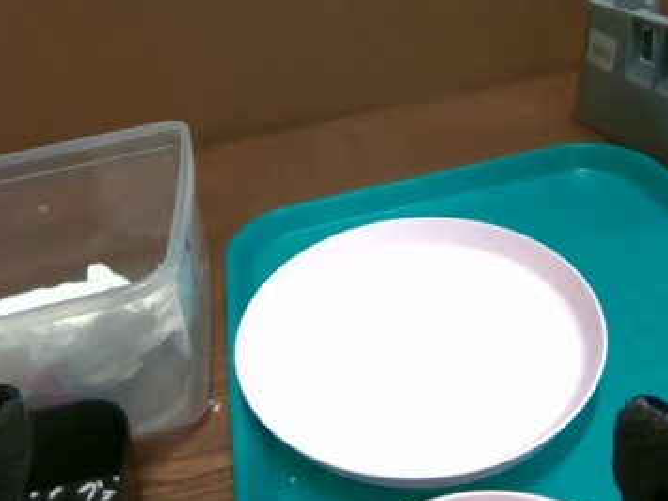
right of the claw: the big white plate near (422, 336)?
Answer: Yes.
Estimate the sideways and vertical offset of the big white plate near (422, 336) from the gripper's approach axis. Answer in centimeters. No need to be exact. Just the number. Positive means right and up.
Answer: (5, -14)
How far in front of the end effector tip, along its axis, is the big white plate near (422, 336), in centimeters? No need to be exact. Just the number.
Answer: 20
